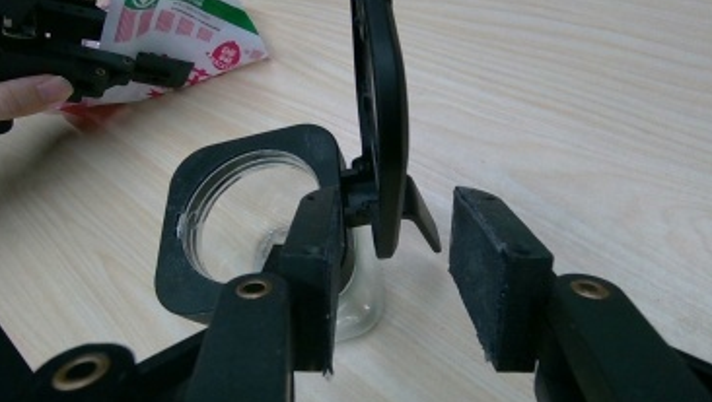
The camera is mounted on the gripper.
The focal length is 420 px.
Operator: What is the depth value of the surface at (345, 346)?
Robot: Around 21.1 cm.
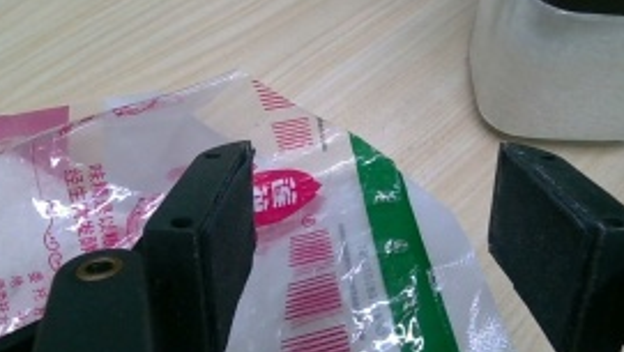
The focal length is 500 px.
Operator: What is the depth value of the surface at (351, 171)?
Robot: Around 13.8 cm.
